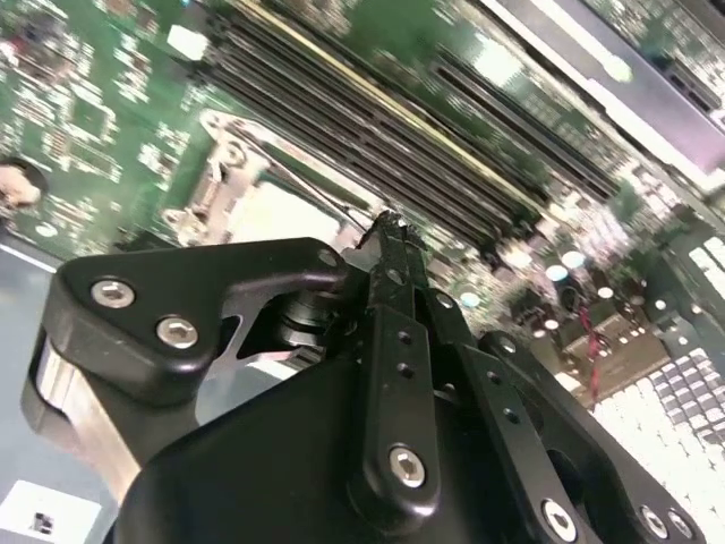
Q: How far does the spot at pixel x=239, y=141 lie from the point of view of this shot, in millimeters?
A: Roughly 179mm.
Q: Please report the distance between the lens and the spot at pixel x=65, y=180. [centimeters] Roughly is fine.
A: I'd estimate 21cm.
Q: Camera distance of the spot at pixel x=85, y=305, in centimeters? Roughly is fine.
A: Roughly 7cm.
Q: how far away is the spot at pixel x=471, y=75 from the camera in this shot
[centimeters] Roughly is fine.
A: Roughly 15cm.
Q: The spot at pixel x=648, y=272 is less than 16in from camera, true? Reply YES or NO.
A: YES
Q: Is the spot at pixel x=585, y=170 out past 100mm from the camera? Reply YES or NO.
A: YES
